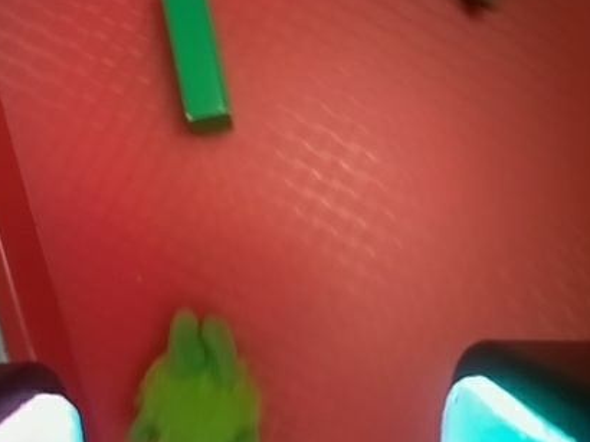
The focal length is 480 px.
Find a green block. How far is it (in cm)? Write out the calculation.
Location: (186, 6)
Edges: (172, 43), (213, 35)
Size in pixels = sqrt((213 - 172)^2 + (43 - 35)^2) = 42 px
Real size ≈ 1.4 cm
Depth = focal length * real size / size in pixels = 480 * 1.4 / 42 = 16.0 cm
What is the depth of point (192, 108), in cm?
16.2
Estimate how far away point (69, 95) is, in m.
0.193
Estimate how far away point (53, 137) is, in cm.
19.3
